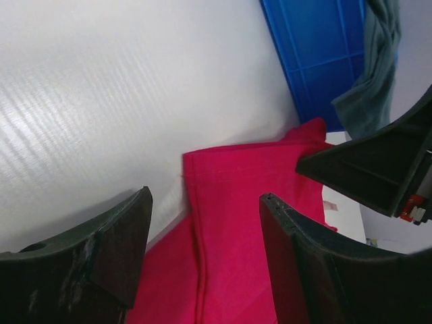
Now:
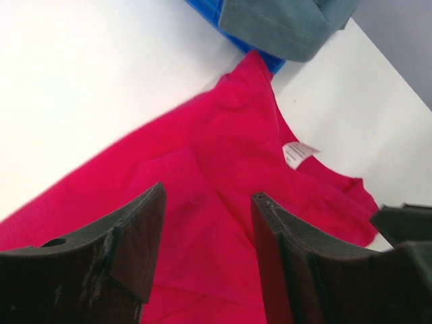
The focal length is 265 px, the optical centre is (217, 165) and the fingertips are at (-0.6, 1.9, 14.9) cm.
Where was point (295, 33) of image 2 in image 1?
[375, 131]
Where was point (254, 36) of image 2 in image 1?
[349, 120]
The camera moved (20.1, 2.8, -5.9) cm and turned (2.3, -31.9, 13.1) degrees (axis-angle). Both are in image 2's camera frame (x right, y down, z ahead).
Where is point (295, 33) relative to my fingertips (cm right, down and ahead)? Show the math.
In image 1: (375, 131)
Lens distortion: small
With the camera's turn undone = (375, 131) rotated by (-2.3, 31.9, -13.1) degrees = (694, 29)
Parallax in x = 694 - 295 = 399 px
Pixels from centre = 694 - 217 = 477 px
Depth = (focal length · move right - pixels from centre · move ahead) / parallax = (265 · 20.1 - 477 · (-5.9)) / 399 = (5326.5 - (-2814.3)) / 399 = 8140.8 / 399 = 20.4 cm
Right of the camera ≈ 6.1 cm
Down from the camera ≈ -10.3 cm
From the fingertips = (right, down, depth) - fingertips = (6.1, -10.3, 20.4) - (-0.6, 1.9, 14.9) = (6.7, -12.2, 5.5) cm
Would the fingertips close on that exact spot? no
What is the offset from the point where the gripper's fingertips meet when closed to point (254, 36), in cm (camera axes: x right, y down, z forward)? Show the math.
In image 1: (349, 120)
Lens distortion: small
With the camera's turn undone = (349, 120) rotated by (-2.3, 31.9, -13.1) degrees = (612, 33)
Parallax in x = 612 - 254 = 358 px
Pixels from centre = 612 - 217 = 395 px
Depth = (focal length · move right - pixels from centre · move ahead) / parallax = (265 · 20.1 - 395 · (-5.9)) / 358 = (5326.5 - (-2330.5)) / 358 = 7657 / 358 = 21.4 cm
Right of the camera = (x - centre x) · depth / focal length = (254 - 217) · 21.4 / 265 = 3.0 cm
Down from the camera = (y - centre y) · depth / focal length = (36 - 165) · 21.4 / 265 = -10.4 cm
From the fingertips = (right, down, depth) - fingertips = (3.0, -10.4, 21.4) - (-0.6, 1.9, 14.9) = (3.6, -12.3, 6.5) cm
Would the fingertips close on that exact spot? no
